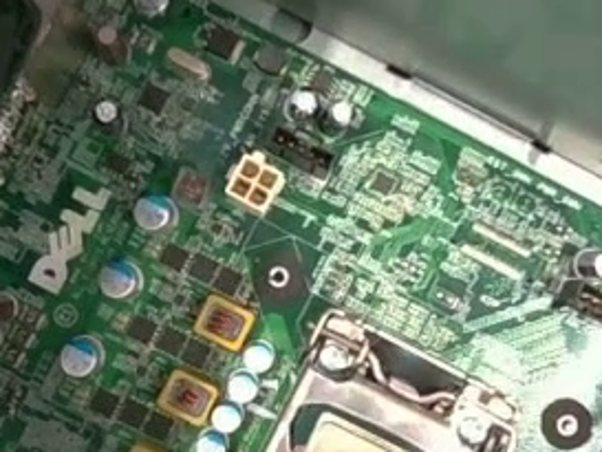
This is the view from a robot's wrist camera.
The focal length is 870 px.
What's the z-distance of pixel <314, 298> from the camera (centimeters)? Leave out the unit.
20.1

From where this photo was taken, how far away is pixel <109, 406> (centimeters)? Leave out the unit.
19.6

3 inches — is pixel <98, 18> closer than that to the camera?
No.

